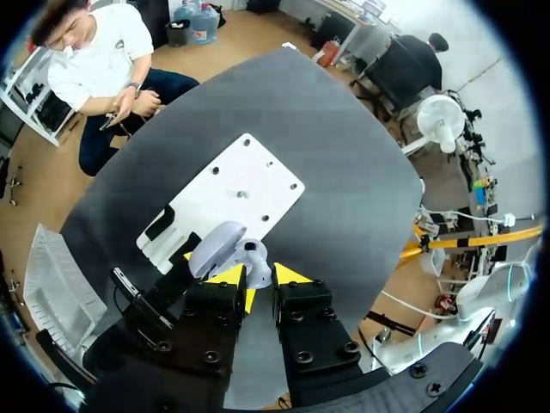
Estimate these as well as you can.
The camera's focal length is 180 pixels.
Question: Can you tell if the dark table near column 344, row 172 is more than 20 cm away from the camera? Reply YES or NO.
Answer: YES

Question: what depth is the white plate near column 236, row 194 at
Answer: 31.6 cm

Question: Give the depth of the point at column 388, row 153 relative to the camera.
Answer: 43.4 cm

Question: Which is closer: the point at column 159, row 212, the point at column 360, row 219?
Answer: The point at column 159, row 212

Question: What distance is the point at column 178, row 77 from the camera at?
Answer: 62.4 cm

